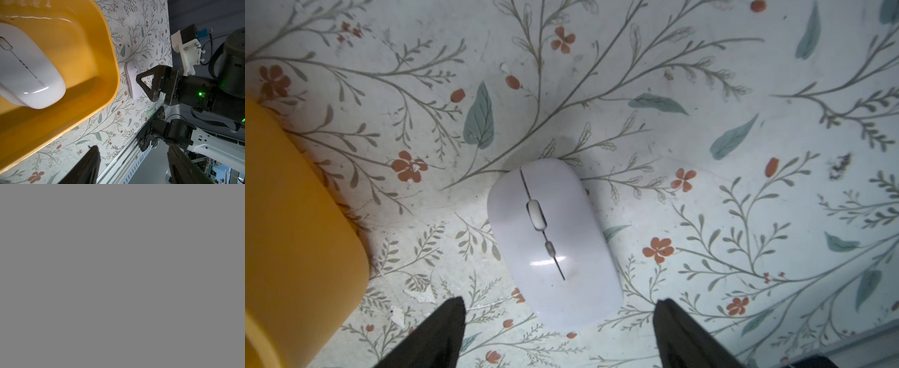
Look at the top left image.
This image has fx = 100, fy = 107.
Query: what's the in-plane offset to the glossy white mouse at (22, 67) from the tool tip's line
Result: Move 13.4 cm left and 5.7 cm up.
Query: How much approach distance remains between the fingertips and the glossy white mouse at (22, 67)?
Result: 6.2 cm more.
